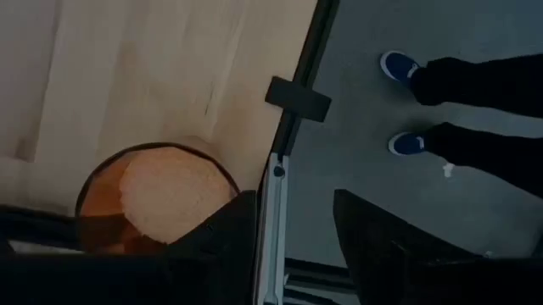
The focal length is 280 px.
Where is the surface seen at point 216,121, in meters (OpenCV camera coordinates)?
(-0.053, -0.032, 0.260)

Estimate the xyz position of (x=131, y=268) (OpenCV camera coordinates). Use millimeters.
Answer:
(-18, 14, 34)

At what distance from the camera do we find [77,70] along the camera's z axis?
0.228 metres

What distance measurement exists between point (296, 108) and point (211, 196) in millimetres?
123

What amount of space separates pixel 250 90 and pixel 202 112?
5.0 cm

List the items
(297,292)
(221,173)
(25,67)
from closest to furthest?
(221,173), (25,67), (297,292)

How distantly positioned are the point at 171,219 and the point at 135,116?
0.362 ft

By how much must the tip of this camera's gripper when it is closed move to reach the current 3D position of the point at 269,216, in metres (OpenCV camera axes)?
(-0.014, 0.035, 0.134)

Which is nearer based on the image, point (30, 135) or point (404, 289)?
point (404, 289)

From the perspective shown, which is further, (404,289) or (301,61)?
(301,61)

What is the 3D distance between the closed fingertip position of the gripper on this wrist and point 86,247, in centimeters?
12.5

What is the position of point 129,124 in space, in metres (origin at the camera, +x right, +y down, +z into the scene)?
(-0.129, -0.027, 0.245)

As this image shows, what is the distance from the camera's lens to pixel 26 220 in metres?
0.234

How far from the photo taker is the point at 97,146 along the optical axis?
0.798 ft

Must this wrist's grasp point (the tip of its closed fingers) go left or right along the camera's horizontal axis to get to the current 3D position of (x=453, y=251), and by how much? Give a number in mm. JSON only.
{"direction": "right", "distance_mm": 30}

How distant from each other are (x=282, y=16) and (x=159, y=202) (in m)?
0.193

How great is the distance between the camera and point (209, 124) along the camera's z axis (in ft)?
0.851

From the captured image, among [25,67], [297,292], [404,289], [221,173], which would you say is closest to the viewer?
[404,289]

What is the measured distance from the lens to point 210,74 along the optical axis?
0.820 feet

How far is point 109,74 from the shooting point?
0.233 metres

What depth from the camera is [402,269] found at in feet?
0.200

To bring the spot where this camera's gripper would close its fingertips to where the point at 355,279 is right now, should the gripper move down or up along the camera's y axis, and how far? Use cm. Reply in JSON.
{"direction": "down", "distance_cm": 2.0}

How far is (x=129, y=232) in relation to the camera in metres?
0.183

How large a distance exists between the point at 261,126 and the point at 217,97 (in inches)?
1.98

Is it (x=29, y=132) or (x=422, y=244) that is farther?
(x=29, y=132)

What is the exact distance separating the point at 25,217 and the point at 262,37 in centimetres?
26.1

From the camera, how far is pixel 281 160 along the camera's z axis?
0.281m
